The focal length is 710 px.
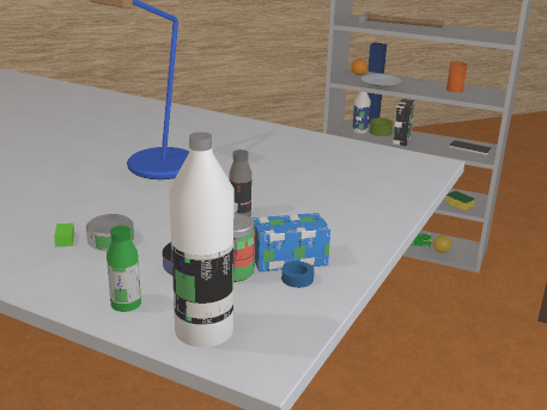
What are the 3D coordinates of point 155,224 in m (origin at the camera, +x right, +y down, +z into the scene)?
(-0.229, 0.037, 1.369)

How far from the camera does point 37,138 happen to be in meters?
1.764

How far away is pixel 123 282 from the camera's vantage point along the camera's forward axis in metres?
1.081

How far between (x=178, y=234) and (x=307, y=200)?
0.562m

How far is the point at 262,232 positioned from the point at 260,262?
0.177 feet

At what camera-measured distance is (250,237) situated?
1165 millimetres

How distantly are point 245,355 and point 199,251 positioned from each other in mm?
174

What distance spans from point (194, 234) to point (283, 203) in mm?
533

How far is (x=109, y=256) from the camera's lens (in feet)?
3.508

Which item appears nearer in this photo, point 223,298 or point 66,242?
point 223,298

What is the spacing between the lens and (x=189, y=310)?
39.57 inches

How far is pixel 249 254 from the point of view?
1.174 metres

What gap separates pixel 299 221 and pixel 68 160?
0.671m

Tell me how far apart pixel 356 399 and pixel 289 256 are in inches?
44.05

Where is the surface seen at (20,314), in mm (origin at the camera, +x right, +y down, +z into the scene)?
(-398, 174, 1117)

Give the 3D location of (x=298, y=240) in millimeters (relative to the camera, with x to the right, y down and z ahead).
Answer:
(43, 61, 1210)

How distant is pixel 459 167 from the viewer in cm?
166.2

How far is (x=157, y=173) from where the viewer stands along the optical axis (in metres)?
1.548

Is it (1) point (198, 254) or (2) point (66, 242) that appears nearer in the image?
(1) point (198, 254)

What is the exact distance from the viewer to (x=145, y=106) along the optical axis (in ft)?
6.572
